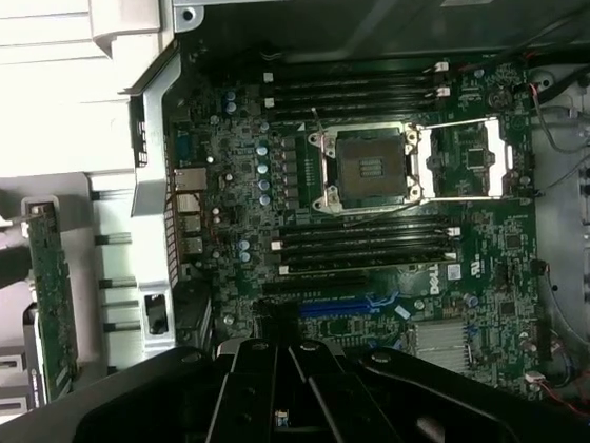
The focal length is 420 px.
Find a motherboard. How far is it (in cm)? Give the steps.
Location: (354, 195)
Edge pixels: (348, 62), (357, 353)
Size in the image = sqrt((357 - 348)^2 + (353 - 62)^2) = 291 px
True size: about 25.0 cm
Depth = focal length * true size / size in the image = 420 * 25.0 / 291 = 36.1 cm
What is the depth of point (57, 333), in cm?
31.5
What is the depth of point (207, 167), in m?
0.351
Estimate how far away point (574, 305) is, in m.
0.376
